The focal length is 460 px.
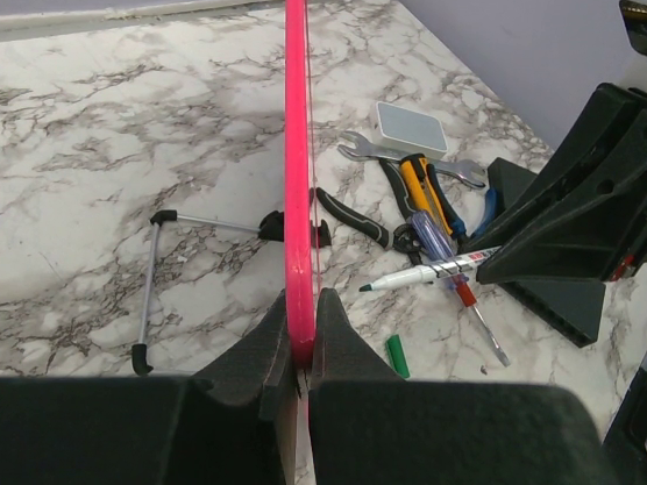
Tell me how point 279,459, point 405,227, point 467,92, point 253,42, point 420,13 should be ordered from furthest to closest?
point 420,13 > point 467,92 > point 253,42 > point 405,227 > point 279,459

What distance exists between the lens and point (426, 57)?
779 mm

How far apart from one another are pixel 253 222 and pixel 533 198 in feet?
0.913

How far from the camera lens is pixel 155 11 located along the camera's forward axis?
589 millimetres

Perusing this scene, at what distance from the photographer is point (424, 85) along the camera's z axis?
0.725 m

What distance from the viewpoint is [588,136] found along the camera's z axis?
250mm

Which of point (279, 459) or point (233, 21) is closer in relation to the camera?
point (279, 459)

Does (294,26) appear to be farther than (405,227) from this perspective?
No

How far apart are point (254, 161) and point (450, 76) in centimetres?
44.4

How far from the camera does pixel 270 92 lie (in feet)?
1.902

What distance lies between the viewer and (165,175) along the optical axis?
45.5cm

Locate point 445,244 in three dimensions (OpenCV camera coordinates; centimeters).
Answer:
(13.7, 0.3, 51.1)

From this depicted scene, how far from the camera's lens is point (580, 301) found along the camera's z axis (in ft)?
1.793

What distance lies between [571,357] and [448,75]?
49.7cm

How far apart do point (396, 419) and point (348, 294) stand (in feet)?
1.401

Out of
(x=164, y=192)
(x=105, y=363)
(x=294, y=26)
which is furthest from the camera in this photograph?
(x=164, y=192)

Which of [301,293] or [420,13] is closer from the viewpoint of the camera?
[301,293]

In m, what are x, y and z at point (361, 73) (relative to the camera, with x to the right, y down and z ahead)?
(0.056, -0.251, 0.677)

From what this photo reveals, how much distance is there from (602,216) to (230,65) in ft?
1.563

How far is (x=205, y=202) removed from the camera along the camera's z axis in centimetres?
45.4

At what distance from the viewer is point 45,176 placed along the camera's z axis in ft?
1.335

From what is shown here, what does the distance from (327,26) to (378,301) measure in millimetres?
476

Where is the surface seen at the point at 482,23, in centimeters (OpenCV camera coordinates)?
(28.5, -39.2, 80.6)
